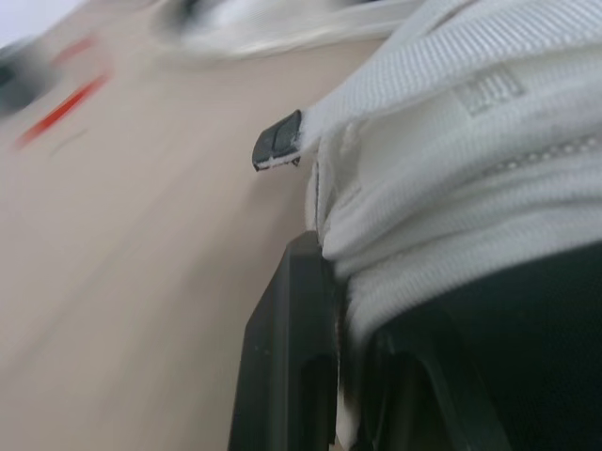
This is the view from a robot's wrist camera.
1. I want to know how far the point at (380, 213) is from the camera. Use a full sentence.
The point at (380, 213) is at a depth of 6.0 centimetres.
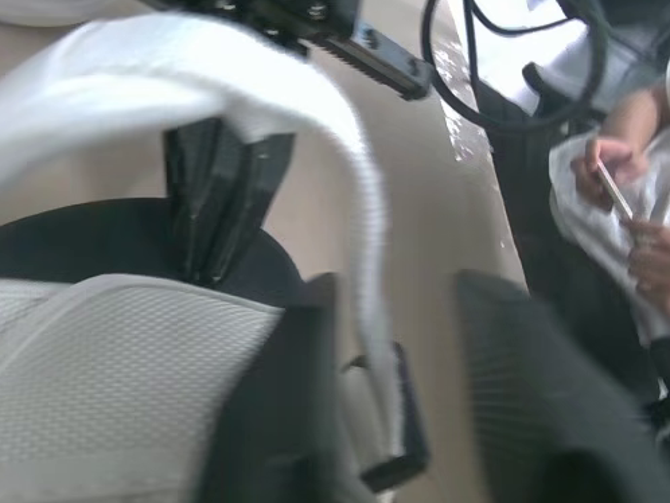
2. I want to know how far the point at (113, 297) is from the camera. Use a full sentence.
The point at (113, 297) is at a depth of 10.5 centimetres.
